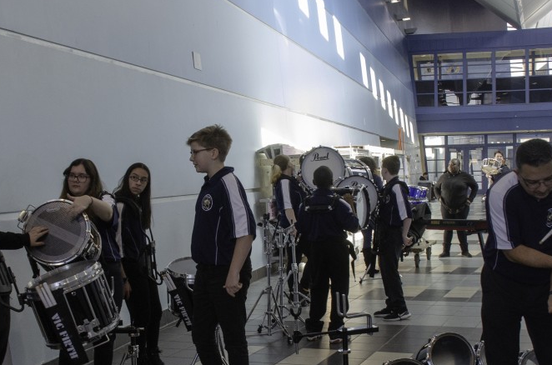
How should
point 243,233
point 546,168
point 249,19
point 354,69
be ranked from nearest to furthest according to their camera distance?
1. point 546,168
2. point 243,233
3. point 249,19
4. point 354,69

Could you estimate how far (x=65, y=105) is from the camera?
22.8ft

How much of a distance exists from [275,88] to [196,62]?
3.64 meters

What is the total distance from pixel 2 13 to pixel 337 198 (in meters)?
3.22

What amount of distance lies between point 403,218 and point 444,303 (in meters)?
1.69

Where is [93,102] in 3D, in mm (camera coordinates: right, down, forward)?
(-1698, -746, 7461)

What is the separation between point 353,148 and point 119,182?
30.7ft

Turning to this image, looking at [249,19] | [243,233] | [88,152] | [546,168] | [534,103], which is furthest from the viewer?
[534,103]

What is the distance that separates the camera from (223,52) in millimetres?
11051

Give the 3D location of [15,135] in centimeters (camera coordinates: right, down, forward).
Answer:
(-203, -37, 622)

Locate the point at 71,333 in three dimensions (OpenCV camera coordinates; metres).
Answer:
(-1.09, 0.81, 4.19)

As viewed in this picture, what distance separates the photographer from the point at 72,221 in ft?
15.2

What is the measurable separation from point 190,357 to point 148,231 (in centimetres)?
129

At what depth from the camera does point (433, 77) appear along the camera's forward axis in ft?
117

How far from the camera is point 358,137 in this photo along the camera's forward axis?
21522mm

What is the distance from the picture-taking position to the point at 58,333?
4183mm

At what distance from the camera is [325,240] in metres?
7.40

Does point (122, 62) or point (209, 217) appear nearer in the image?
point (209, 217)

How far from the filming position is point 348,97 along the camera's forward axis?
67.2 feet

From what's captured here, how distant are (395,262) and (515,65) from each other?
28496 millimetres

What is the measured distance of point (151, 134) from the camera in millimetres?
8611

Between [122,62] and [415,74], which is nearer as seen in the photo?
[122,62]

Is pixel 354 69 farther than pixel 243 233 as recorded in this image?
Yes
